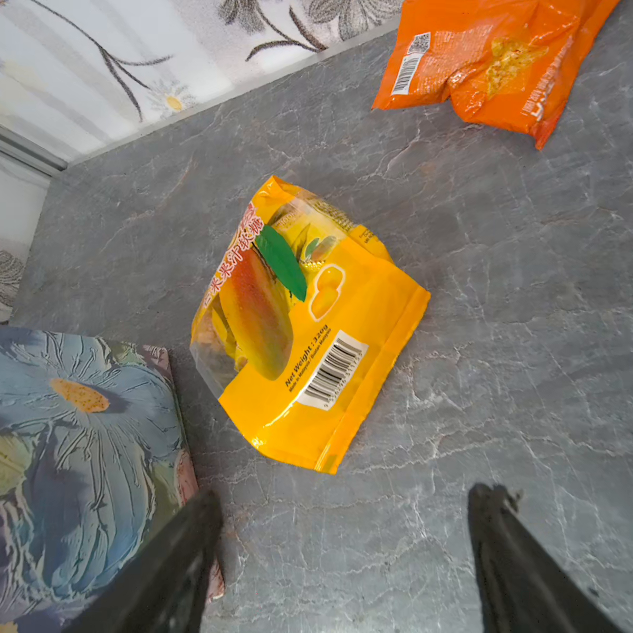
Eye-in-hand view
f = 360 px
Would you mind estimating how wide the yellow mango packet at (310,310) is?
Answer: 134 mm
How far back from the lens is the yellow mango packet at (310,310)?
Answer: 224 mm
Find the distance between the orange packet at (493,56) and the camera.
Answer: 235 mm
